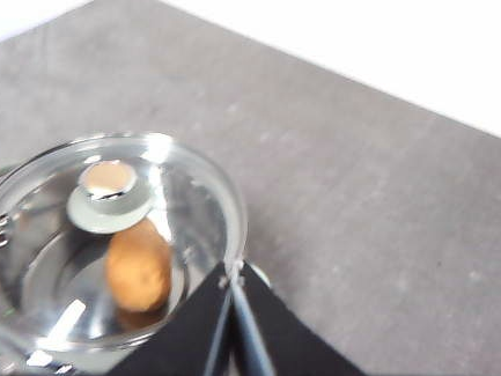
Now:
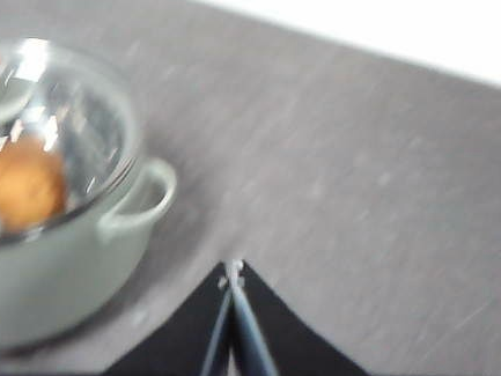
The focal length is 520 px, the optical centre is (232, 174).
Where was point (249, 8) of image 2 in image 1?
[346, 70]
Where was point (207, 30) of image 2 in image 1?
[304, 93]
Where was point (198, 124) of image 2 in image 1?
[289, 197]
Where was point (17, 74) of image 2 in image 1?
[143, 181]
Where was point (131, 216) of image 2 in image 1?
hidden
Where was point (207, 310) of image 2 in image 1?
on the gripper
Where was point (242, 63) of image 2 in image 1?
[336, 131]
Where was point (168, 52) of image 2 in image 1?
[265, 115]
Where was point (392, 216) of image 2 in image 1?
[479, 321]
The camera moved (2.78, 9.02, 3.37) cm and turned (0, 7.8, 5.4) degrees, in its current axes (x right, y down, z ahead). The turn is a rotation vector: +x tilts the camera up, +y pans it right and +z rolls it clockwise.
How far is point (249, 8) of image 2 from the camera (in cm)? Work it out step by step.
Match in image 1: (346, 70)
Lens distortion: small
With the camera's turn undone = (346, 70) rotated by (0, -7.8, -5.4) degrees = (264, 65)
Disparity in y = 65 - 8 = 57 px
Pixels from centre = 65 - 174 = -109 px
Depth = (focal length × move down - pixels from centre × move ahead) / disparity = (520 × 9.02 - (-109) × 3.37) / 57 = (4690.4 - (-367.33)) / 57 = 5057.73 / 57 = 88.7 cm
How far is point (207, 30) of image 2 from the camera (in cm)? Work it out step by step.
Match in image 1: (304, 93)
Lens distortion: small
With the camera's turn undone = (304, 93) rotated by (0, -7.8, -5.4) degrees = (225, 91)
Disparity in y = 91 - 30 = 61 px
Pixels from centre = 91 - 174 = -83 px
Depth = (focal length × move down - pixels from centre × move ahead) / disparity = (520 × 9.02 - (-83) × 3.37) / 61 = (4690.4 - (-279.71)) / 61 = 4970.11 / 61 = 81.5 cm
